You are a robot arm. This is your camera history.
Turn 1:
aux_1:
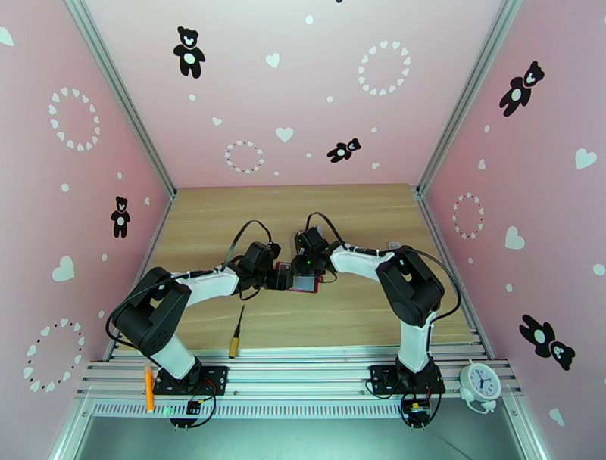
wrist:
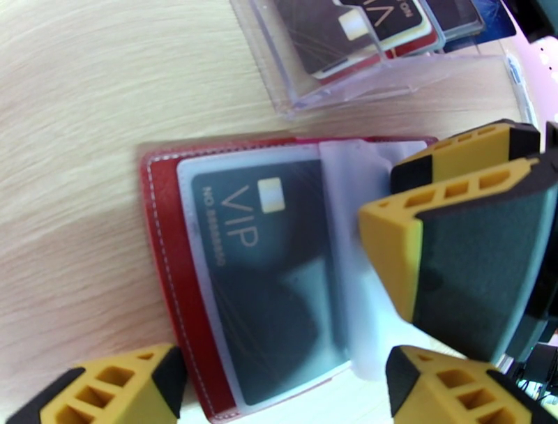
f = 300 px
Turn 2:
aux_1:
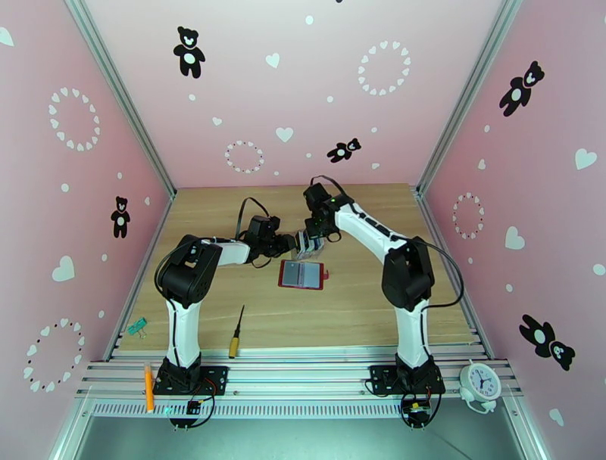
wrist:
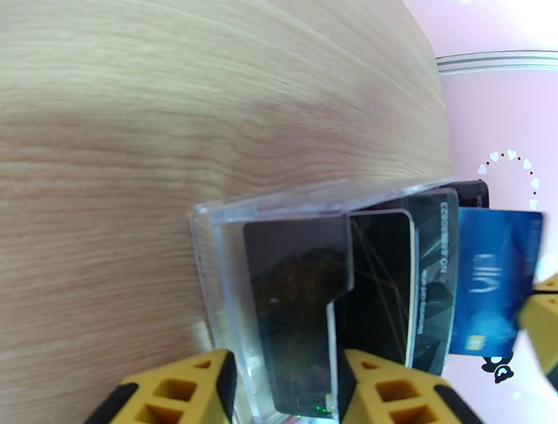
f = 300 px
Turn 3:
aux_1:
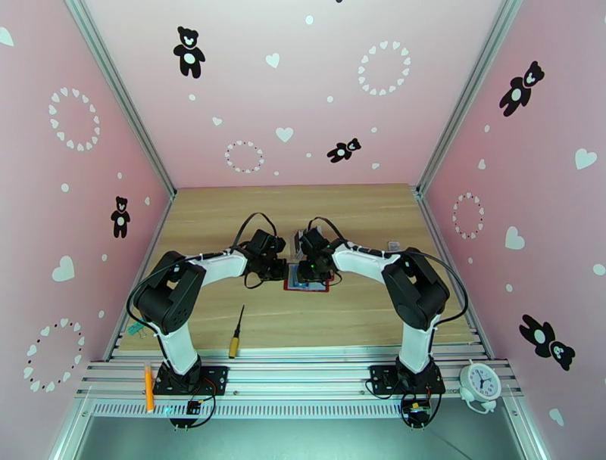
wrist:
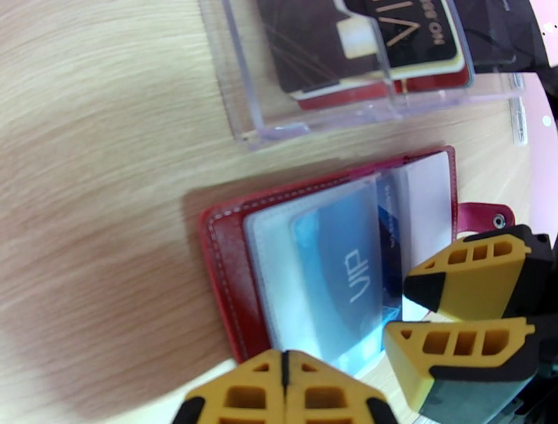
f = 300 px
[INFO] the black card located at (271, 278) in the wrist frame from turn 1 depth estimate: 4.0 inches
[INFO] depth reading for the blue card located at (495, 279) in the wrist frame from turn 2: 4.0 inches
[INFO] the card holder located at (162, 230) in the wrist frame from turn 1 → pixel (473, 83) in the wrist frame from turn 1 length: 10.4 inches
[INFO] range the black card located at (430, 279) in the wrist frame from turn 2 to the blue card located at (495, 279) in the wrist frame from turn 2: 1.6 inches
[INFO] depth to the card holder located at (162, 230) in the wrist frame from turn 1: 3.4 inches
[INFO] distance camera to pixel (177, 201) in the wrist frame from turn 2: 3.4 inches
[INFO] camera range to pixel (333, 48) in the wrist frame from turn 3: 2.7 inches
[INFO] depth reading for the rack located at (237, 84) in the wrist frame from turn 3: 3.3 inches
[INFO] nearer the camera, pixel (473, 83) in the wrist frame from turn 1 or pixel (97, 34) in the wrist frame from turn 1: Pixel (97, 34) in the wrist frame from turn 1
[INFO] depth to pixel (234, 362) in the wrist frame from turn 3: 3.9 inches
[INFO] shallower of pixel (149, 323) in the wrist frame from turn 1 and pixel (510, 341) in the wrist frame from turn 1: Pixel (510, 341) in the wrist frame from turn 1
